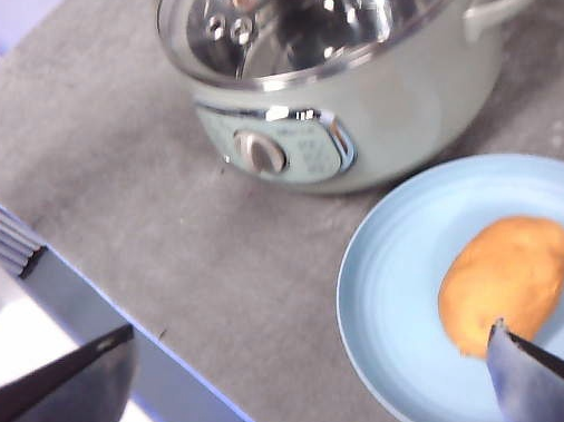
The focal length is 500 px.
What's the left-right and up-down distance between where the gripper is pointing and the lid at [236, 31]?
Left: 2.5 inches / up: 3.3 inches
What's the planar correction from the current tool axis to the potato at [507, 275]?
Right: 4.2 inches / down: 1.7 inches
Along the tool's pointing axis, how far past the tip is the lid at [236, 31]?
13.2 inches
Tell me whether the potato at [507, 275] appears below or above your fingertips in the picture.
Above
